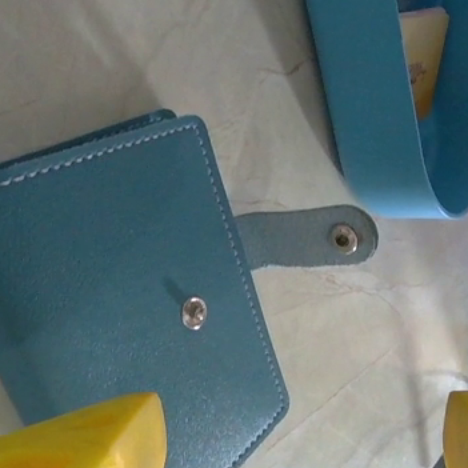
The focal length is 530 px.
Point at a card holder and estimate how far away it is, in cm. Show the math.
Pixel: (100, 287)
Edge pixels: (13, 401), (221, 174)
Apparent span = sqrt((221 - 13)^2 + (401 - 174)^2) = 308 px
Real span: about 8.0 cm
Distance = focal length * real span / apparent span = 530 * 8.0 / 308 = 13.8 cm
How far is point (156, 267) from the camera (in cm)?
13.9
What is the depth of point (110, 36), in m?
0.15
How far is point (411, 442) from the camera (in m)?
0.29
